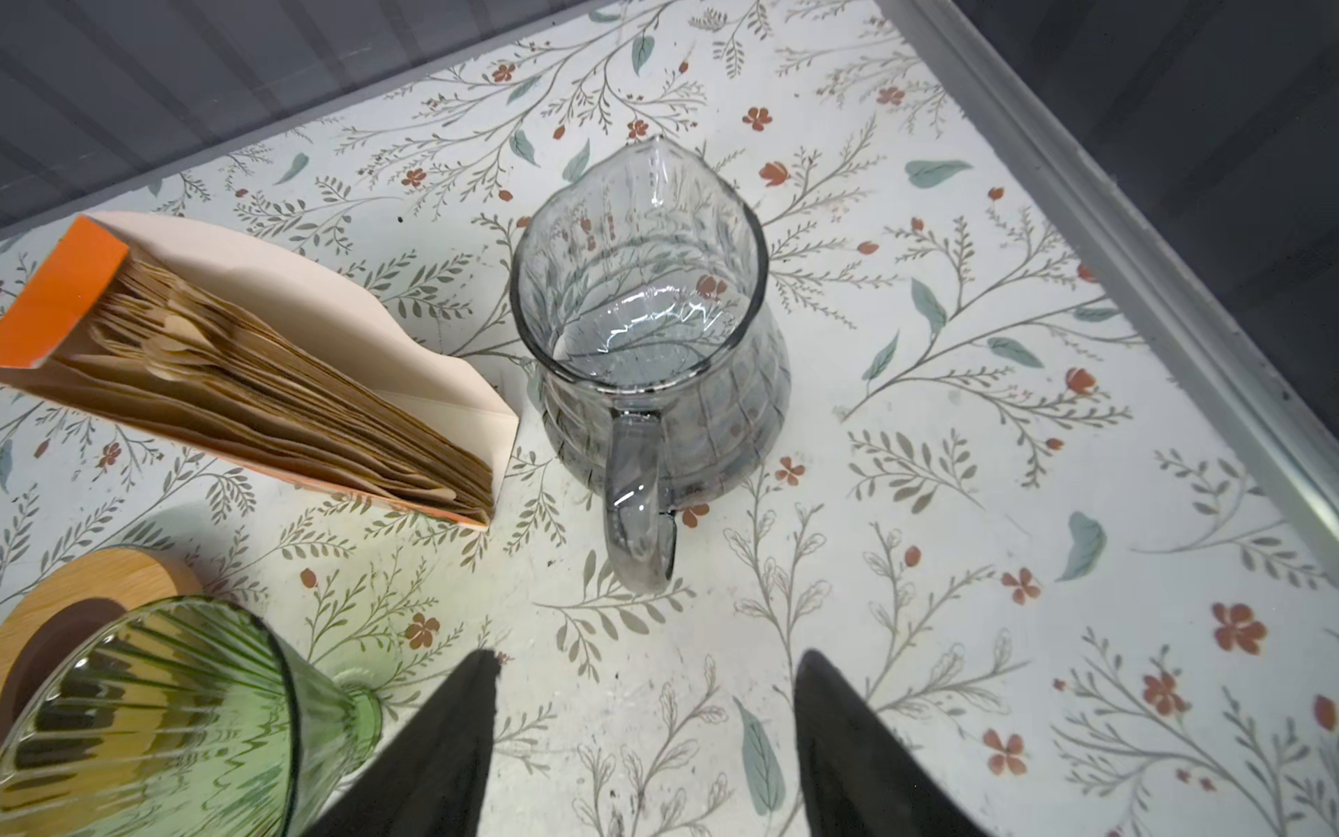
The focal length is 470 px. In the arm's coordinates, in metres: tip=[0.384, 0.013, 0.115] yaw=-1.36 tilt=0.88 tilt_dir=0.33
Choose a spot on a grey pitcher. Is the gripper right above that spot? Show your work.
Grey pitcher: at (653, 326)
Going straight down, the gripper lands at: (676, 648)
Offset right in the image ≈ -0.007 m
Offset up in the image ≈ 0.139 m
Image right, in the arm's axes = (cos(yaw), sin(yaw)) = (cos(-1.36), sin(-1.36)) = (0.209, -0.978)
Image up, in the arm's axes = (-sin(yaw), cos(yaw)) = (0.978, 0.209)
Move = offset right * image right + offset up * image up = -0.007 * (0.209, -0.978) + 0.139 * (0.978, 0.209) = (0.134, 0.036) m
Goal = tip + move = (0.384, 0.013) + (0.134, 0.036) = (0.518, 0.049) m
Length of the move = sqrt(0.134^2 + 0.036^2) = 0.139 m
Lined up (within 0.02 m)? 0.139 >= 0.02, so no
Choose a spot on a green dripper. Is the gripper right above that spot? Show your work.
Green dripper: at (146, 718)
Going straight down, the gripper lands at: (676, 648)
Offset right in the image ≈ -0.174 m
Offset up in the image ≈ -0.018 m
Image right, in the arm's axes = (cos(yaw), sin(yaw)) = (cos(-1.36), sin(-1.36)) = (0.209, -0.978)
Image up, in the arm's axes = (-sin(yaw), cos(yaw)) = (0.978, 0.209)
Move = offset right * image right + offset up * image up = -0.174 * (0.209, -0.978) + (-0.018) * (0.978, 0.209) = (-0.054, 0.166) m
Goal = tip + move = (0.384, 0.013) + (-0.054, 0.166) = (0.330, 0.179) m
Length of the move = sqrt((-0.054)^2 + 0.166^2) = 0.175 m
Lined up (within 0.02 m)? 0.175 >= 0.02, so no
